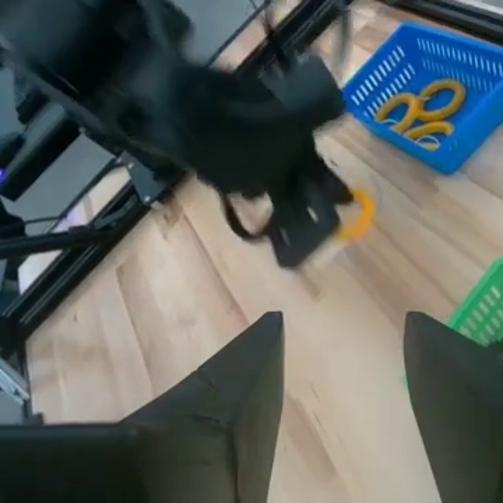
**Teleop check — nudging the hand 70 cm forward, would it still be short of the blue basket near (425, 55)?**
nope

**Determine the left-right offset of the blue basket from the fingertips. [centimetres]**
right: 11.6 cm

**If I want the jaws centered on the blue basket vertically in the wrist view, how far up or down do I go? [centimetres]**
up: 8.5 cm

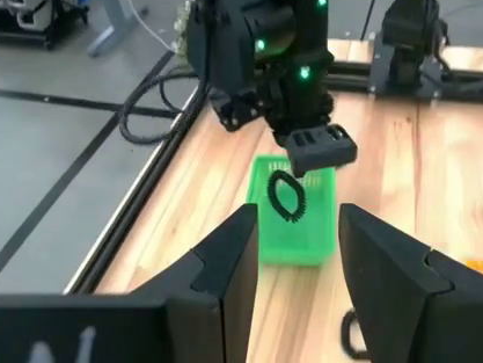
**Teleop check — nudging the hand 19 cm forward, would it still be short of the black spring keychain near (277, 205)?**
yep

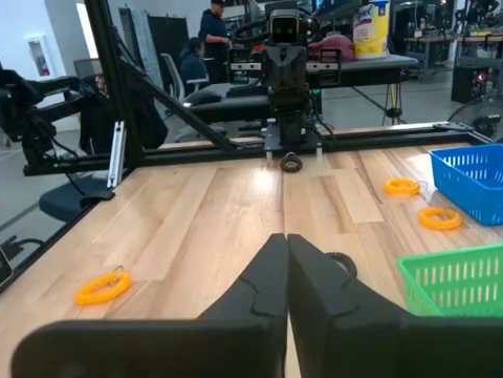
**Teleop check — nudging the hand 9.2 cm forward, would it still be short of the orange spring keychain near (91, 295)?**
yep

